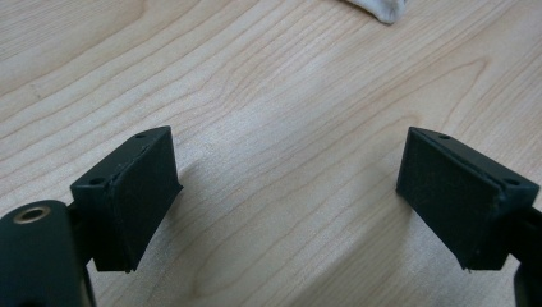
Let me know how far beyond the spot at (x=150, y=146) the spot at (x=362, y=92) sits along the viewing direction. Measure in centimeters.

4.4

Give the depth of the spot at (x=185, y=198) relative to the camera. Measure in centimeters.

10.0

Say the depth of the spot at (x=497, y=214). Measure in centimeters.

6.1

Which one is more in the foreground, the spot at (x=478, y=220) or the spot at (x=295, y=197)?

spot at (x=478, y=220)

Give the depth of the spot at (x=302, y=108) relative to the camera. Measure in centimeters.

11.6

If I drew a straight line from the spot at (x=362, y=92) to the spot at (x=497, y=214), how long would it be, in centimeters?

7.1

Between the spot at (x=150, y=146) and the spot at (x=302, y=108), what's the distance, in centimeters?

6.3

